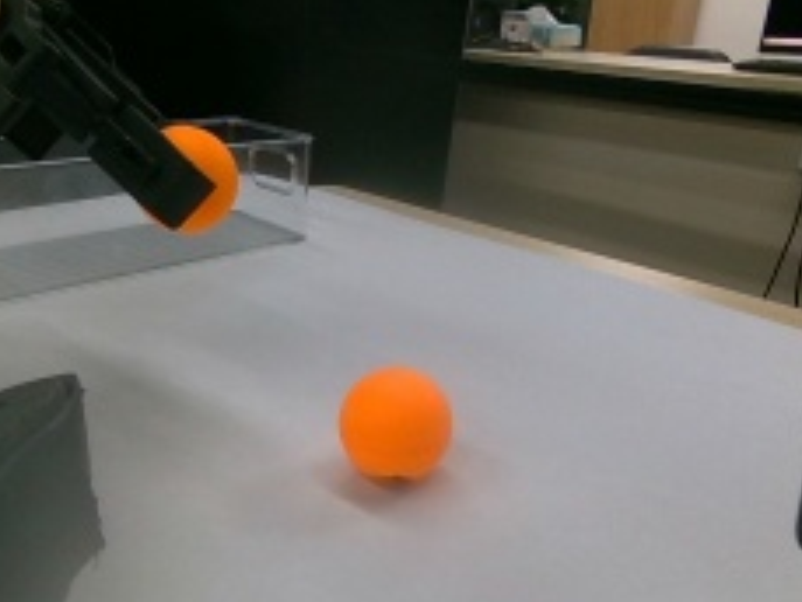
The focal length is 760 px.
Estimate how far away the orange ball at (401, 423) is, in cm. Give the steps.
True span ≈ 3.6 cm
Edges: (341, 423), (450, 423)
Apparent span = 450 − 341 = 109 px
Depth = focal length × true span ÷ apparent span = 760 × 3.6 ÷ 109 = 25.1 cm
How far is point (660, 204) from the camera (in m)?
1.591
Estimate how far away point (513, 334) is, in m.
0.396
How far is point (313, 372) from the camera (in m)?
0.349
